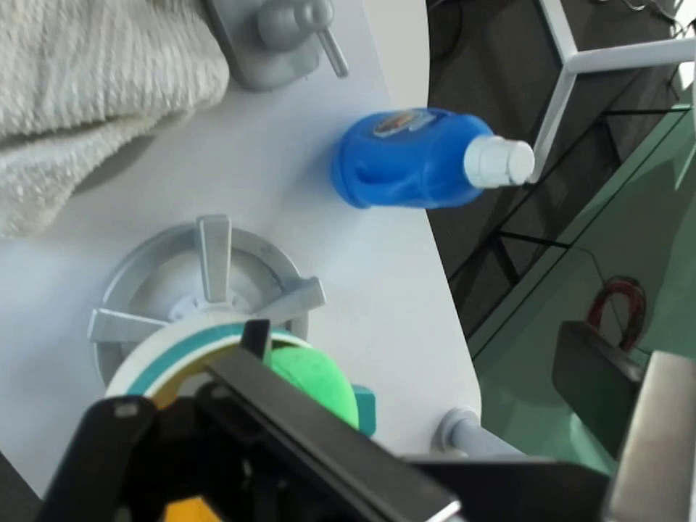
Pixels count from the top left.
- How much distance separates the camera from the spot at pixel (x=663, y=187)? Use feet. Leave out the unit.
= 6.3
- Quick check: how far is the spot at pixel (x=572, y=21) from the spot at pixel (x=636, y=54)? Use feet. Leave out the unit.
= 1.0
- When you look at this photo, can you tell me which of the two, the spot at pixel (x=101, y=172) or the spot at pixel (x=636, y=54), is positioned farther away from the camera that took it?
= spot at pixel (x=636, y=54)
